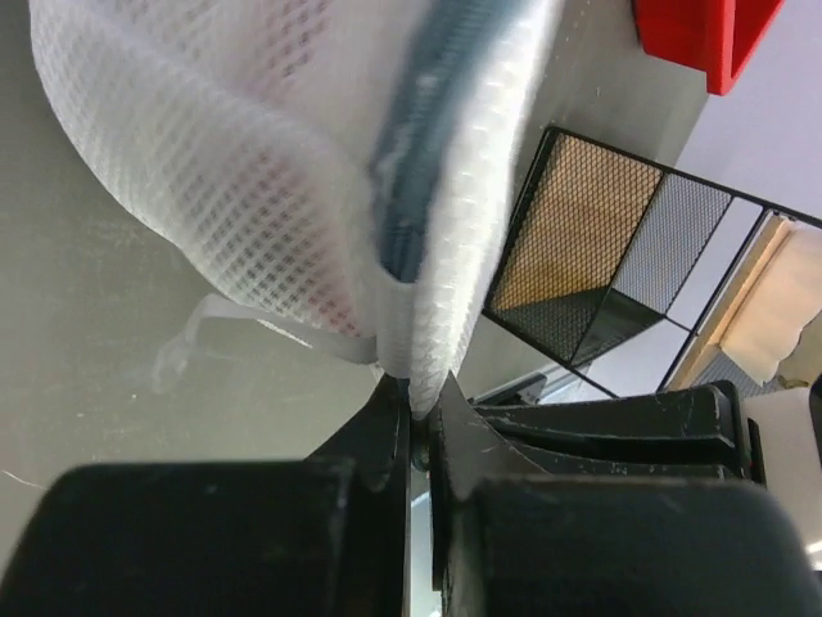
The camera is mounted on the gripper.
Distance from the fingertips to the red bin located at [712, 37]: 34.3cm.
